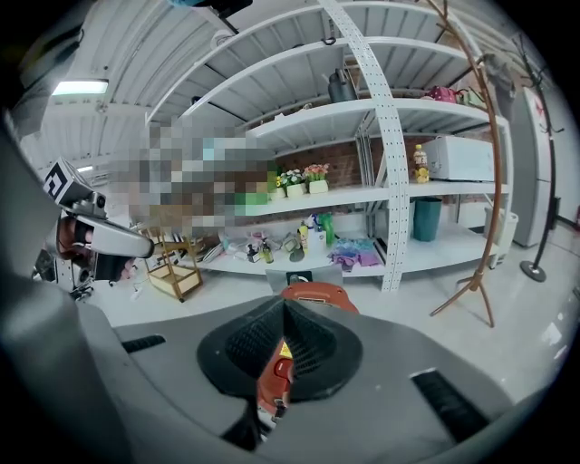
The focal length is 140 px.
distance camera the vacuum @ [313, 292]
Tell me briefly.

31.0 centimetres or so.

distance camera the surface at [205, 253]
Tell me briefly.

123.2 centimetres or so.

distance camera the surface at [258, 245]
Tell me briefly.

114.5 centimetres or so.

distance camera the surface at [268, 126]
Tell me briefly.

59.3 centimetres or so.

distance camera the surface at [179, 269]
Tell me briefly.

124.4 centimetres or so.

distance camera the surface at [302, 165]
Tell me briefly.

122.3 centimetres or so.

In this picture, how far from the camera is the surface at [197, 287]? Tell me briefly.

It's about 115.1 centimetres away.

